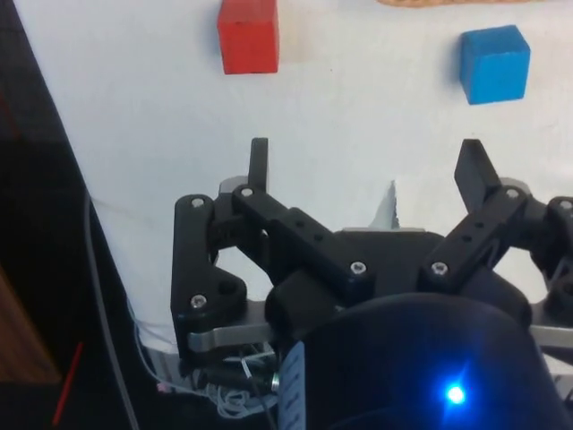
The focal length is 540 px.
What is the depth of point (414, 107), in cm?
57.3
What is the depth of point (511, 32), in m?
0.500
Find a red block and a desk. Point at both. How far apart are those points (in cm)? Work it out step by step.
Red block: pixel (249, 35), depth ≈ 47.2 cm
Desk: pixel (358, 117), depth ≈ 58.5 cm
Gap across the image ≈ 11.9 cm
Depth gap = 58.5 − 47.2 = 11.3 cm
Total distance = √(gap across the image² + depth gap²) = √(11.9² + 11.3²) = 16.4 cm
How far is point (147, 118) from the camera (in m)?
0.594
